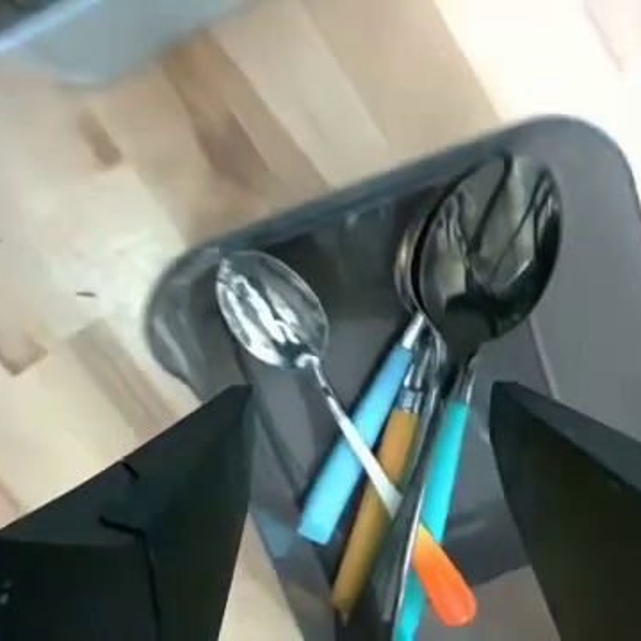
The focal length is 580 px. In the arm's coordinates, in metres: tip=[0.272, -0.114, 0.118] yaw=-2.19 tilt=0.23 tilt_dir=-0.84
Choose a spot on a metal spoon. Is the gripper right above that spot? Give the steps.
Metal spoon: pixel (275, 317)
Spot straight below the gripper: (339, 319)
Error right in the picture ≈ -0.025 m
Error up in the picture ≈ 0.004 m
Picture right, in the arm's axes = (cos(yaw), sin(yaw)) = (cos(-2.19), sin(-2.19)) = (-0.580, -0.814)
Picture up, in the arm's axes = (-sin(yaw), cos(yaw)) = (0.814, -0.580)
Move = error right · picture right + error up · picture up = -0.025 · (-0.580, -0.814) + 0.004 · (0.814, -0.580) = (0.018, 0.018) m
New position = tip + move = (0.272, -0.114) + (0.018, 0.018) = (0.290, -0.096) m
Distance to move = √(0.018² + 0.018²) = 0.025 m
Lined up (within 0.02 m)? 0.025 ≥ 0.02, so no
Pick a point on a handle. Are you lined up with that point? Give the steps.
Handle: pixel (371, 526)
Spot straight below the gripper: (339, 319)
Error right in the picture ≈ 0.012 m
Error up in the picture ≈ -0.085 m
Picture right, in the arm's axes = (cos(yaw), sin(yaw)) = (cos(-2.19), sin(-2.19)) = (-0.580, -0.814)
Picture up, in the arm's axes = (-sin(yaw), cos(yaw)) = (0.814, -0.580)
Move = error right · picture right + error up · picture up = 0.012 · (-0.580, -0.814) + (-0.085) · (0.814, -0.580) = (-0.076, 0.040) m
New position = tip + move = (0.272, -0.114) + (-0.076, 0.040) = (0.196, -0.074) m
Distance to move = √((-0.076)² + 0.040²) = 0.086 m
Lined up (within 0.02 m)? 0.086 ≥ 0.02, so no
